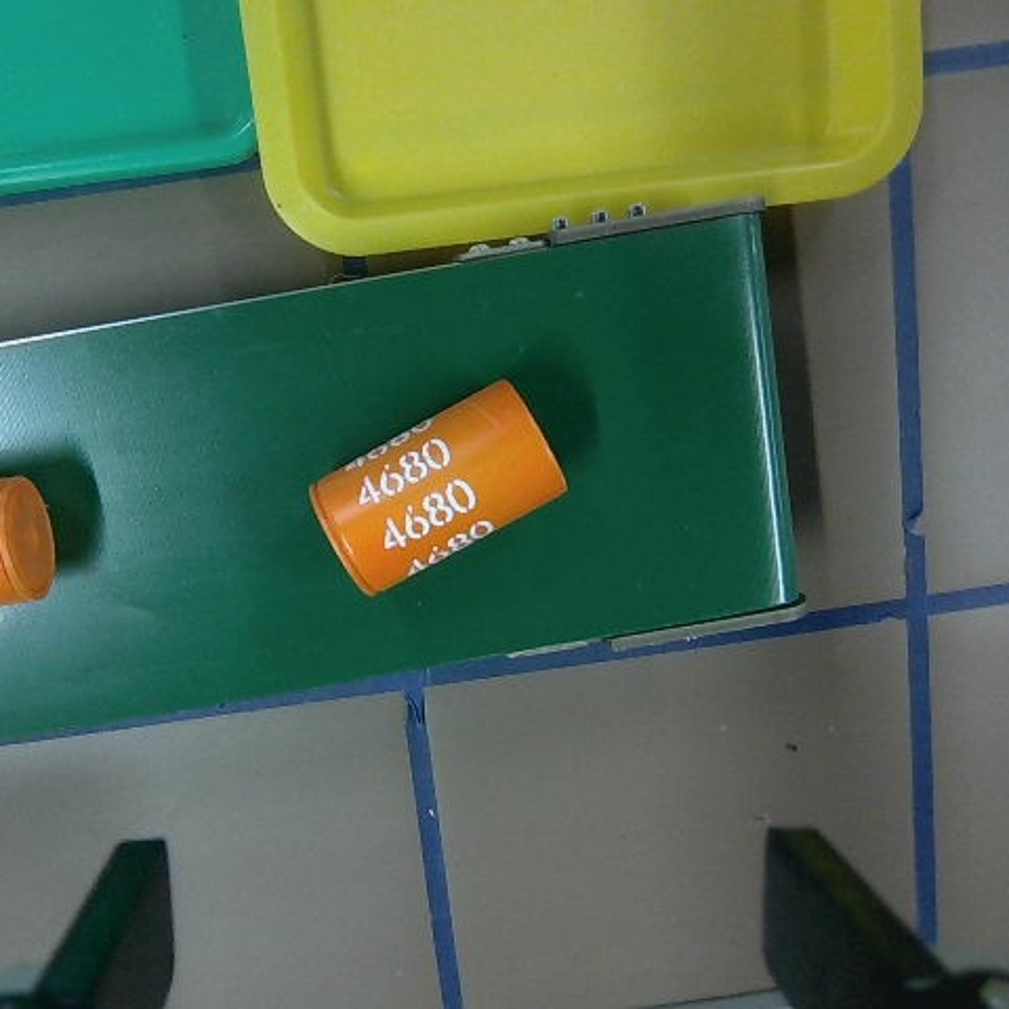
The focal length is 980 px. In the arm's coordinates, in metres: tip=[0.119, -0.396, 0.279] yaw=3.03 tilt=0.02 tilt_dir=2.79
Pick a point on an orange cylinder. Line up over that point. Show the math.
Orange cylinder: pixel (476, 467)
Spot straight below the gripper: (411, 588)
Offset right in the picture ≈ 0.023 m
Offset up in the picture ≈ 0.050 m
Picture right, in the arm's axes = (cos(yaw), sin(yaw)) = (cos(3.03), sin(3.03)) = (-0.994, 0.111)
Picture up, in the arm's axes = (-sin(yaw), cos(yaw)) = (-0.111, -0.994)
Move = offset right × picture right + offset up × picture up = 0.023 × (-0.994, 0.111) + 0.050 × (-0.111, -0.994) = (-0.028, -0.047) m
Target = tip + move = (0.119, -0.396) + (-0.028, -0.047) = (0.091, -0.443) m
Distance to move = √((-0.028)² + (-0.047)²) = 0.055 m
Lined up before the move (within 0.02 m)? 0.055 ≥ 0.02, so no
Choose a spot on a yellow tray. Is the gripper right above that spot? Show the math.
Yellow tray: pixel (423, 125)
Spot straight below the gripper: (411, 588)
Offset right in the picture ≈ 0.011 m
Offset up in the picture ≈ 0.188 m
Picture right, in the arm's axes = (cos(yaw), sin(yaw)) = (cos(3.03), sin(3.03)) = (-0.994, 0.111)
Picture up, in the arm's axes = (-sin(yaw), cos(yaw)) = (-0.111, -0.994)
Move = offset right × picture right + offset up × picture up = 0.011 × (-0.994, 0.111) + 0.188 × (-0.111, -0.994) = (-0.032, -0.186) m
Target = tip + move = (0.119, -0.396) + (-0.032, -0.186) = (0.087, -0.582) m
Distance to move = √((-0.032)² + (-0.186)²) = 0.189 m
Lined up (within 0.02 m)? 0.189 ≥ 0.02, so no
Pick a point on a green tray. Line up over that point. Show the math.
Green tray: pixel (171, 436)
Spot straight below the gripper: (411, 588)
Offset right in the picture ≈ -0.089 m
Offset up in the picture ≈ 0.061 m
Picture right, in the arm's axes = (cos(yaw), sin(yaw)) = (cos(3.03), sin(3.03)) = (-0.994, 0.111)
Picture up, in the arm's axes = (-sin(yaw), cos(yaw)) = (-0.111, -0.994)
Move = offset right × picture right + offset up × picture up = -0.089 × (-0.994, 0.111) + 0.061 × (-0.111, -0.994) = (0.082, -0.071) m
Target = tip + move = (0.119, -0.396) + (0.082, -0.071) = (0.201, -0.467) m
Distance to move = √(0.082² + (-0.071)²) = 0.108 m
Lined up before the move (within 0.02 m)? 0.108 ≥ 0.02, so no
